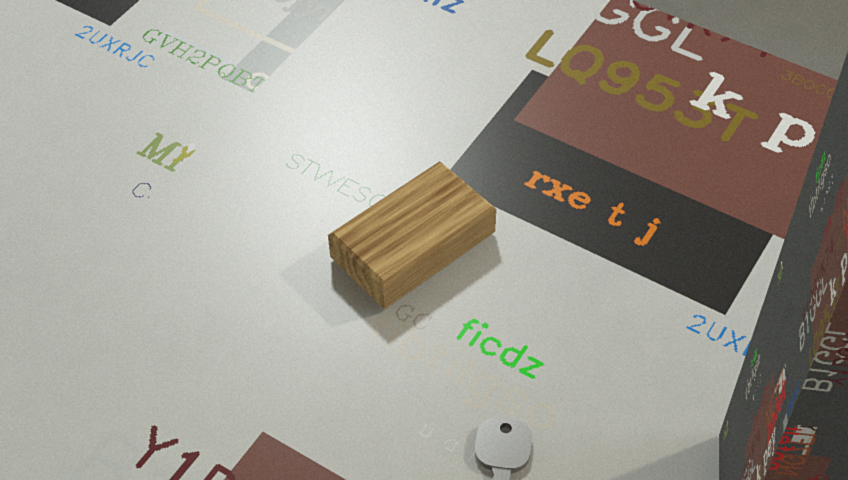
<question>How far is the block at pixel x=412, y=234 located from the key at pixel x=503, y=446?
A) 16.4 cm
B) 8.5 cm
C) 2.3 cm
D) 4.4 cm</question>
<answer>B) 8.5 cm</answer>
<question>Looking at this photo, what's the depth of the block at pixel x=412, y=234?
A) 142.1 cm
B) 45.9 cm
C) 80.7 cm
D) 26.1 cm</question>
<answer>B) 45.9 cm</answer>
<question>When you look at this picture and think about how far things are from the camera, which would you say is nearer, the key at pixel x=503, y=446 or the spot at pixel x=82, y=143?
A) the spot at pixel x=82, y=143
B) the key at pixel x=503, y=446</question>
<answer>B) the key at pixel x=503, y=446</answer>
<question>Range to the spot at pixel x=125, y=414?
A) 86.2 cm
B) 342.1 cm
C) 43.3 cm
D) 171.8 cm</question>
<answer>C) 43.3 cm</answer>
<question>camera to the spot at pixel x=270, y=334 distance pls
A) 45.2 cm
B) 69.5 cm
C) 29.4 cm
D) 19.2 cm</question>
<answer>A) 45.2 cm</answer>
<question>What's the camera's distance to the spot at pixel x=449, y=228?
A) 75.7 cm
B) 28.0 cm
C) 17.0 cm
D) 46.0 cm</question>
<answer>D) 46.0 cm</answer>
<question>Compute the depth of the spot at pixel x=417, y=183 in camera coordinates.
A) 27.3 cm
B) 47.3 cm</question>
<answer>B) 47.3 cm</answer>
